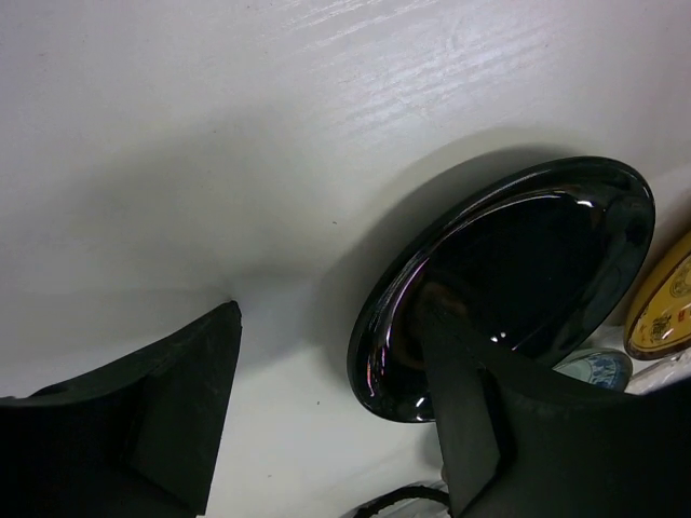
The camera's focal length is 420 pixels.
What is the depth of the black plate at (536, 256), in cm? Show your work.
Physical size: about 14.3 cm
Edge pixels: (348, 362), (653, 210)
Size in the image = sqrt((653 - 348)^2 + (362 - 210)^2) = 341 px
Distance = focal length * physical size / size in the image = 420 * 14.3 / 341 = 17.6 cm
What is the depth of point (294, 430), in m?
0.213
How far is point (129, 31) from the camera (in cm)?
9.1
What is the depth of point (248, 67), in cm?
10.4
